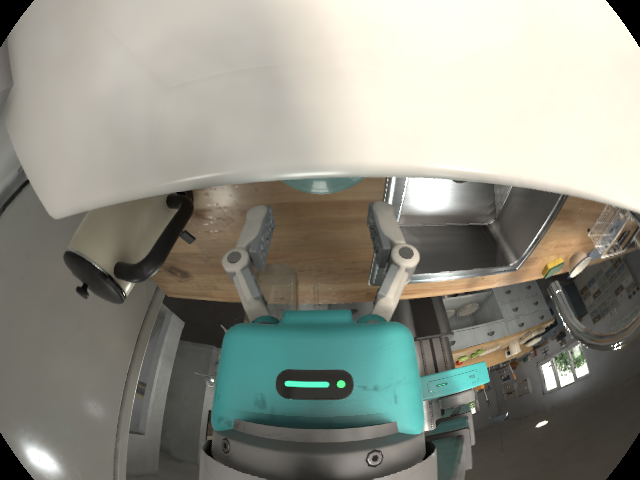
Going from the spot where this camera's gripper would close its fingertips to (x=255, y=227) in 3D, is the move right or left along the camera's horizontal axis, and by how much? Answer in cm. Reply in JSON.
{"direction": "left", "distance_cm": 3.1}

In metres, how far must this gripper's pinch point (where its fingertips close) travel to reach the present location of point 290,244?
0.340

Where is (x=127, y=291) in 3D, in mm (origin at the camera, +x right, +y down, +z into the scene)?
(-270, 72, 229)

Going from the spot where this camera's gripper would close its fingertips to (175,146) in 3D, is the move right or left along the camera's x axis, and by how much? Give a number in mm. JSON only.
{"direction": "left", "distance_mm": 29}

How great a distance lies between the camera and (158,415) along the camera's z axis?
2001mm

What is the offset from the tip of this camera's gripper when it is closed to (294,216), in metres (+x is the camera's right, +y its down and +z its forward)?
(-0.046, -0.032, 0.281)

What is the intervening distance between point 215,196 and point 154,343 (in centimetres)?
409.5

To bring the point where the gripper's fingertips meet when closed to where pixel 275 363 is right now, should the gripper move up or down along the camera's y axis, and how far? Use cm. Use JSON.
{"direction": "down", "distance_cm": 4.2}

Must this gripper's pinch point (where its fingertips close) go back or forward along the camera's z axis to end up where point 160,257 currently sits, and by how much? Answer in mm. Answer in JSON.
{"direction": "forward", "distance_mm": 98}

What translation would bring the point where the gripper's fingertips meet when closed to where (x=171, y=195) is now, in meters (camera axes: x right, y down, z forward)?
(-0.234, -0.060, 0.177)

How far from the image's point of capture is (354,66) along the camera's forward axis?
2.7 centimetres

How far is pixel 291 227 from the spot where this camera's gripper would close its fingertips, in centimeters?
30.5

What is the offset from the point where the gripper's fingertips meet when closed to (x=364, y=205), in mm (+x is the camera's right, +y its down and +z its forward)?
(77, -50, 261)

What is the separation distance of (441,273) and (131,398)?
3.428 ft

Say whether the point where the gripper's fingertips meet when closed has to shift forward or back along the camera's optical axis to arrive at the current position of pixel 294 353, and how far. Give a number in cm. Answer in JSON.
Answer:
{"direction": "back", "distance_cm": 6.7}

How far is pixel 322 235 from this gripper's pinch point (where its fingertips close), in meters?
0.315

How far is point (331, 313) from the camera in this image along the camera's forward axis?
6.6 centimetres

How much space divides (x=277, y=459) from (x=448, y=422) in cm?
56.9

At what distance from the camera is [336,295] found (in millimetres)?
601

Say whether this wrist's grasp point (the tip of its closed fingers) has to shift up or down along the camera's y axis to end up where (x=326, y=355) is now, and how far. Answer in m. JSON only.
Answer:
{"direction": "down", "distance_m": 0.040}
